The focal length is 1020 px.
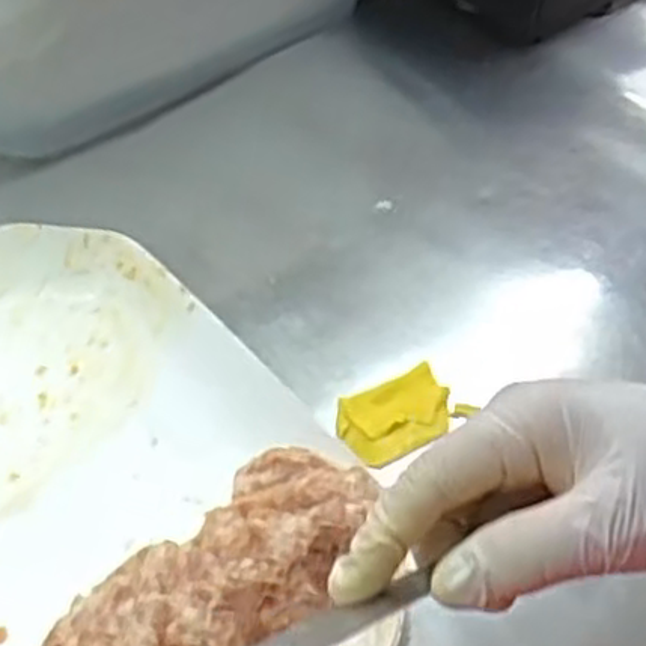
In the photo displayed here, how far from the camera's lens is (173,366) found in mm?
567

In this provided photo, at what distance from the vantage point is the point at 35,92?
0.663 metres

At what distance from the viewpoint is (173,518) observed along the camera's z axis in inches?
20.58

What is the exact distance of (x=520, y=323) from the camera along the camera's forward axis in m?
0.623

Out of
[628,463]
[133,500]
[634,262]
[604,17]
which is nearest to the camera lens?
[628,463]

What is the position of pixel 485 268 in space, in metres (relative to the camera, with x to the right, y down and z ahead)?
(0.105, -0.035, 0.653)

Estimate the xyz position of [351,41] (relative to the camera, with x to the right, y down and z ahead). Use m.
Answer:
(0.023, -0.226, 0.812)

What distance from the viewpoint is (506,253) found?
66.4cm

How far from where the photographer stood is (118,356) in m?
0.579

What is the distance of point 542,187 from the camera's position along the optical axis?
69.8 cm

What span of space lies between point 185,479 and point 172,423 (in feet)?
0.112

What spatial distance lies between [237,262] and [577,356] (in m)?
0.216

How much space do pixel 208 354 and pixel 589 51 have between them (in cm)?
43.3

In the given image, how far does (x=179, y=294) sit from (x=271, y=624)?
0.200m

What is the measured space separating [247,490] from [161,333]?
0.121 m

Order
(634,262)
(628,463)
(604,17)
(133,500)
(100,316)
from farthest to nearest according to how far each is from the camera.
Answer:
(604,17), (634,262), (100,316), (133,500), (628,463)

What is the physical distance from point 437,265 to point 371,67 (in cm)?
22.1

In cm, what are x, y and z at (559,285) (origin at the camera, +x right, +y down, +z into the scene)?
(15.1, -2.4, 64.5)

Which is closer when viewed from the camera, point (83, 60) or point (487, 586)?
point (487, 586)

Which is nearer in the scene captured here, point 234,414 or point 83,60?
point 234,414

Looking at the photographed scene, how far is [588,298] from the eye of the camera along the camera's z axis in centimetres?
63.7

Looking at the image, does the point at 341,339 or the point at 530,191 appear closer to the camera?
the point at 341,339

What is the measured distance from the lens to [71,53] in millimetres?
648
